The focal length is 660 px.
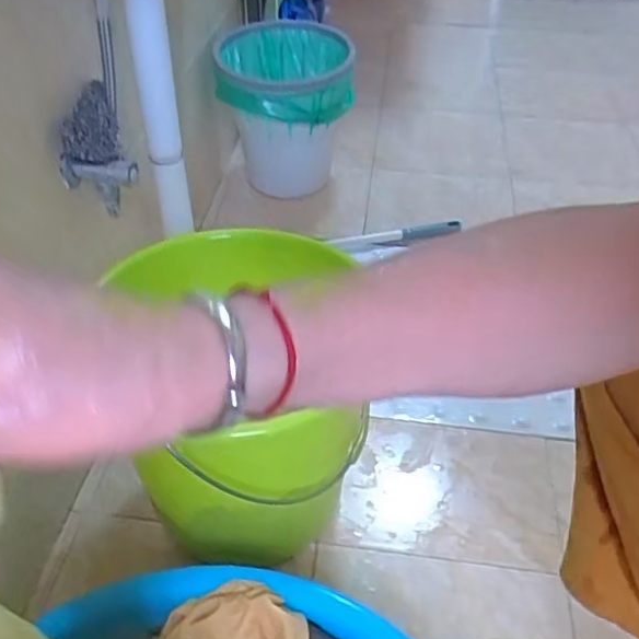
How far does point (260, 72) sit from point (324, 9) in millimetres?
443

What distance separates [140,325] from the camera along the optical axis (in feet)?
0.599

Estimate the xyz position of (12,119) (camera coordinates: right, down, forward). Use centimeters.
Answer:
(-29.0, -18.8, 62.6)

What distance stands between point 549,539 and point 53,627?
0.572 meters

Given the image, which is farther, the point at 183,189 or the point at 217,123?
the point at 217,123

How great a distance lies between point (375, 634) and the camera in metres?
0.569

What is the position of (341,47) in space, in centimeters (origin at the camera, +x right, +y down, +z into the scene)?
(4.2, -51.4, 125.8)

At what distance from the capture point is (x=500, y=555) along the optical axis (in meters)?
0.811

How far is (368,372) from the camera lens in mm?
229

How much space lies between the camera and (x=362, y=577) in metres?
0.779

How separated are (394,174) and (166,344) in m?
1.261

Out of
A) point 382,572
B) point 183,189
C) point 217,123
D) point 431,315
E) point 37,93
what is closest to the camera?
point 431,315

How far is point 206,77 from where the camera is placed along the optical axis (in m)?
1.156

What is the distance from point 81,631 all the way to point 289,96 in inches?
35.51

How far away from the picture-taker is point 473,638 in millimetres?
725

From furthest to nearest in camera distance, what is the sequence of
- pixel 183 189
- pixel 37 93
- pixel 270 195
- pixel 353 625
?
1. pixel 270 195
2. pixel 183 189
3. pixel 37 93
4. pixel 353 625

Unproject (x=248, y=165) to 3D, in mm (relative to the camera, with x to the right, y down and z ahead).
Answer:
(-140, -305, 1316)

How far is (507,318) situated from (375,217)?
1.219 m

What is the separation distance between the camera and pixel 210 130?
1250 mm

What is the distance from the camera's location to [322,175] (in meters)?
1.364

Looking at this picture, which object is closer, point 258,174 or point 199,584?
point 199,584

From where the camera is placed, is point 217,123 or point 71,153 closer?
point 71,153

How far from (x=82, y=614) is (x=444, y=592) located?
1.329 ft
